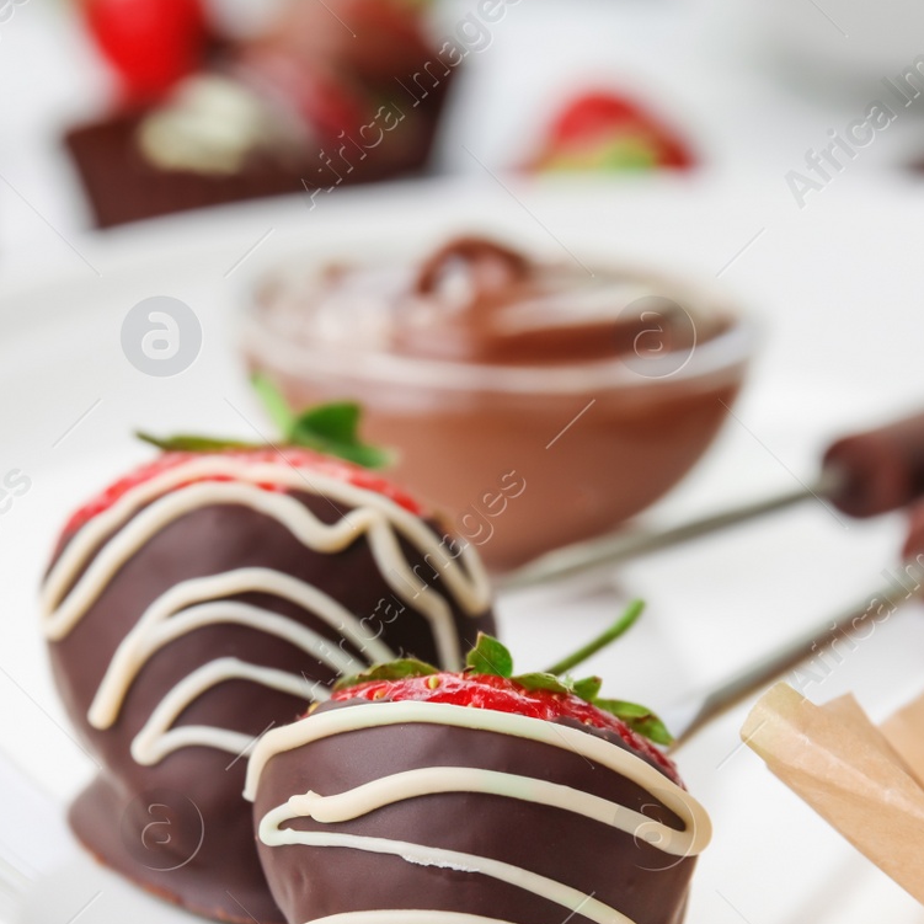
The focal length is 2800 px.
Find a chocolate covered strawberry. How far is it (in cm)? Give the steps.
Location: (234, 635)
Edges: (96, 855), (356, 410)
Size in the image = √((356 − 96)² + (855 − 410)²) = 515 px
Actual size ≈ 4.9 cm
Distance = focal length × actual size / size in the image = 2800 × 4.9 / 515 = 26.6 cm
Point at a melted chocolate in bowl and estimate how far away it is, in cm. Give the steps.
Location: (509, 383)
Edges: (246, 331), (722, 422)
Size in the image = √((722 − 246)² + (422 − 331)²) = 485 px
Actual size ≈ 5.9 cm
Distance = focal length × actual size / size in the image = 2800 × 5.9 / 485 = 34.1 cm
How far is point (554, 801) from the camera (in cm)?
23.8
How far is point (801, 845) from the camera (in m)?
0.286
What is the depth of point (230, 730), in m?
0.262
